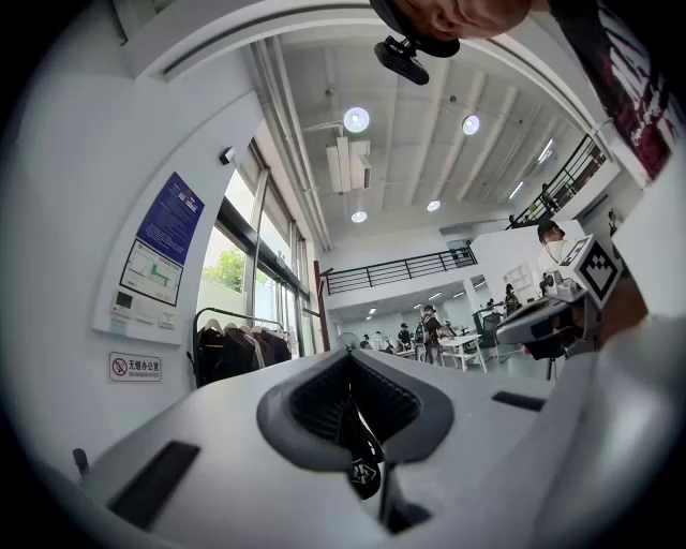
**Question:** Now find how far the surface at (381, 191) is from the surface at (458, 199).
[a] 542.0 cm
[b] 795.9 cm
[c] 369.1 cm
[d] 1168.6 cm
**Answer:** [c] 369.1 cm

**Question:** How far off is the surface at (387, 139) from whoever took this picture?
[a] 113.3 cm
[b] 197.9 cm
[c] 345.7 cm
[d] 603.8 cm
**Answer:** [c] 345.7 cm

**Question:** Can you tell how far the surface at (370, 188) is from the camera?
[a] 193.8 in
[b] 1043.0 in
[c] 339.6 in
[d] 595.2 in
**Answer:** [a] 193.8 in

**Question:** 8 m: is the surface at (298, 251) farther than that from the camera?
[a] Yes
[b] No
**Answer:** [b] No

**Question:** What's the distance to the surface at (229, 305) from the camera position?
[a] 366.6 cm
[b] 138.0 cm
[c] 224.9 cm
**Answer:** [b] 138.0 cm

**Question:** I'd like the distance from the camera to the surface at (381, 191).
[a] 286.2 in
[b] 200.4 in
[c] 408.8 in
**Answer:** [b] 200.4 in

